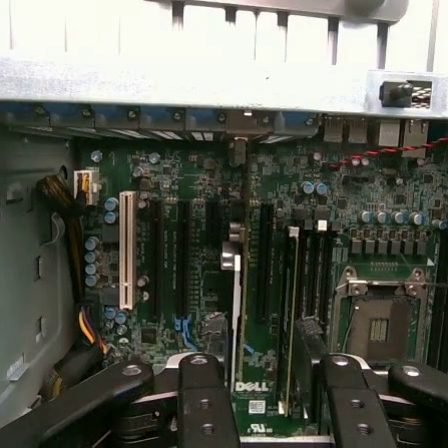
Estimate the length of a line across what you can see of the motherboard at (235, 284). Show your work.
Real size ≈ 27.5 cm
Edge pixels: (88, 292), (437, 274)
Size in the image = √((437 - 88)² + (292 - 274)²) = 349 px
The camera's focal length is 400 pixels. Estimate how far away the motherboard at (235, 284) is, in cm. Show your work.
Distance from the camera = focal length · real size / size in the image = 400 · 27.5 / 349 = 31.5 cm
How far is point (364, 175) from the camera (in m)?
0.30
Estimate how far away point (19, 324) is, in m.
0.21
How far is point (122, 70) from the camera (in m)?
0.14
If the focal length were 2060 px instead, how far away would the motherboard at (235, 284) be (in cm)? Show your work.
Distance from the camera = focal length · real size / size in the image = 2060 · 27.5 / 349 = 162.3 cm
